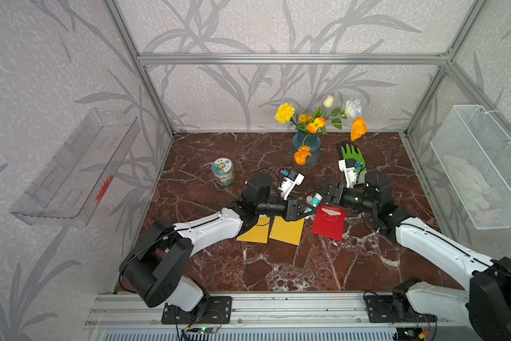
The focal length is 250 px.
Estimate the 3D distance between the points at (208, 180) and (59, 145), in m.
0.506
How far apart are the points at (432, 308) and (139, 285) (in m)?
0.622
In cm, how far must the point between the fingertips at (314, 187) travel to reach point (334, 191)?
9.6
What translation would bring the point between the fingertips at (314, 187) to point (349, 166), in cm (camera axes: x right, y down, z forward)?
9.8, -7.0, -4.1
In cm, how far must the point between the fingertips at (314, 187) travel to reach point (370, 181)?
19.9
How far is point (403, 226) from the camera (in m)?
0.580
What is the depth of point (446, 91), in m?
1.009
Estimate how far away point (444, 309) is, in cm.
53.9
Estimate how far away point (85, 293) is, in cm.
73.4
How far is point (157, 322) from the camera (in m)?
0.734
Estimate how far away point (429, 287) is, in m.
0.608
